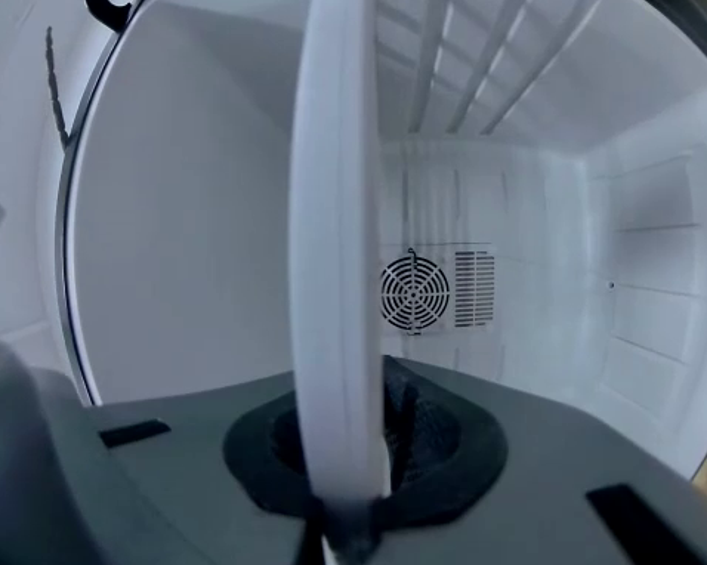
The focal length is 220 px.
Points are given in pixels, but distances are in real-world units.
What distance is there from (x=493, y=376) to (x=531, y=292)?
0.389 ft

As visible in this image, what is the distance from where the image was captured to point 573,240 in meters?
0.20

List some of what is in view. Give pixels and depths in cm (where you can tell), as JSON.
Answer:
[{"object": "shelf", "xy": [339, 173]}, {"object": "round fan grille", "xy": [414, 293], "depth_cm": 24.1}]

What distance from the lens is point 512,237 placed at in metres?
0.22

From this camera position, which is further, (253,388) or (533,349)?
(533,349)

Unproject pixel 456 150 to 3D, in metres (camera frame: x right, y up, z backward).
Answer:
(0.114, 0.146, -0.206)

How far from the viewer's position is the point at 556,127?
139 millimetres

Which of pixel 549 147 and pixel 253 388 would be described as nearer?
pixel 253 388

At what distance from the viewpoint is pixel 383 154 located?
21.7cm

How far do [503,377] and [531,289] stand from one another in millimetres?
122

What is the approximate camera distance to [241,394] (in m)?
0.08

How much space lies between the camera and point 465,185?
0.21m

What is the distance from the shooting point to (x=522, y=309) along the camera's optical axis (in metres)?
0.23

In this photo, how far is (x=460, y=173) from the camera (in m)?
0.21

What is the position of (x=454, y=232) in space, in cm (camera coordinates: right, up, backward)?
(11.1, 5.3, -22.5)

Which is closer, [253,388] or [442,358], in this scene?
[253,388]

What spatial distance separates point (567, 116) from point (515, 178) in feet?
0.30

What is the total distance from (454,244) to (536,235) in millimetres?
108
